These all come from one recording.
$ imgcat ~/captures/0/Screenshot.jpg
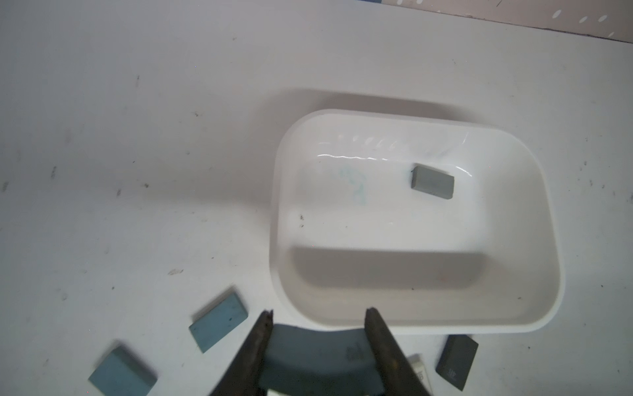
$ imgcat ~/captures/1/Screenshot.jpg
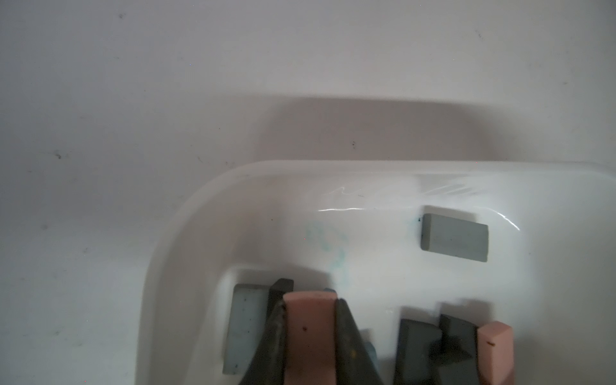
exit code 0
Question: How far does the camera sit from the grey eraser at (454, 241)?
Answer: Looks like 14.8 cm.

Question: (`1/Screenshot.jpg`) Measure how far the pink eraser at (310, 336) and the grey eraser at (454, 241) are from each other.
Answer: My estimate is 12.2 cm.

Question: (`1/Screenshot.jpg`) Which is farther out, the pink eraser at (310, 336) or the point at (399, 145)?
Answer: The point at (399, 145) is farther.

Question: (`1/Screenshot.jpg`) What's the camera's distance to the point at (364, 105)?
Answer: 16.6 cm from the camera.

